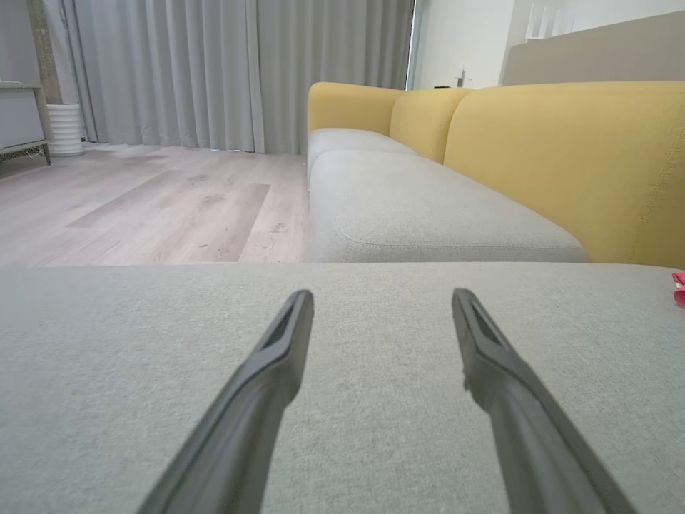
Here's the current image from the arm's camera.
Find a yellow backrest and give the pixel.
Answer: column 601, row 163
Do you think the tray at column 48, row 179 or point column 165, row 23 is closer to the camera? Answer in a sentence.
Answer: This photo doesn't show any tray.
